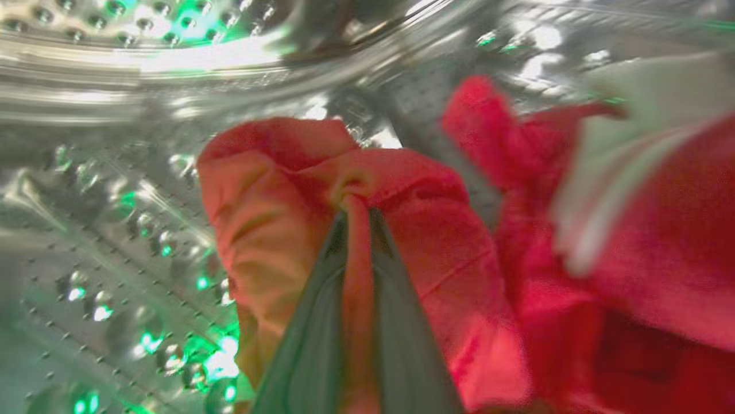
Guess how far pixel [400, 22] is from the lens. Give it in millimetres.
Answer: 229 millimeters.
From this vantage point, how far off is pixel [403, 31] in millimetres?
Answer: Roughly 232 millimeters from the viewpoint.
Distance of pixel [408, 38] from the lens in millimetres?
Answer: Somewhere near 233 millimeters.
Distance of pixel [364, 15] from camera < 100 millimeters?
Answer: no
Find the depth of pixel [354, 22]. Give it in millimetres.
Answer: 225 millimeters.
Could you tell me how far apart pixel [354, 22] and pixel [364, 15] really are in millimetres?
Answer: Straight line: 10 millimeters.
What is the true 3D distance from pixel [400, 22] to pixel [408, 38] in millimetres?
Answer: Estimated: 13 millimeters.
